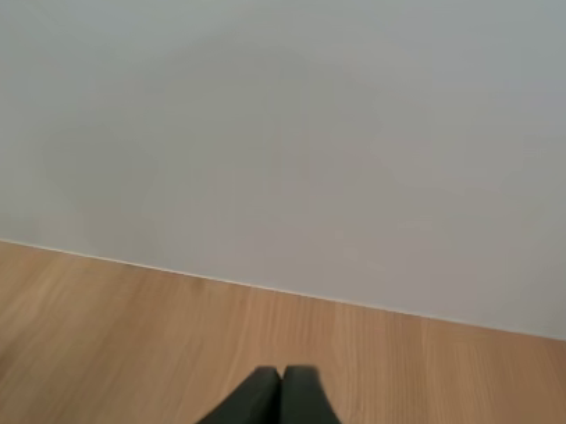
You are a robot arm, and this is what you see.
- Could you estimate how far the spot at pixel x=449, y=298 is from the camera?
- 49.3 cm.
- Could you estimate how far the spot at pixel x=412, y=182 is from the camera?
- 44.1 cm.
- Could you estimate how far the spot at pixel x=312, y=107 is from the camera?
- 42.2 cm.
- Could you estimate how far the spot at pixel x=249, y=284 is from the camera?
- 52.0 cm.
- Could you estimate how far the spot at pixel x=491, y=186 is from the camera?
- 43.1 cm.
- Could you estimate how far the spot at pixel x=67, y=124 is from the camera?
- 46.3 cm.
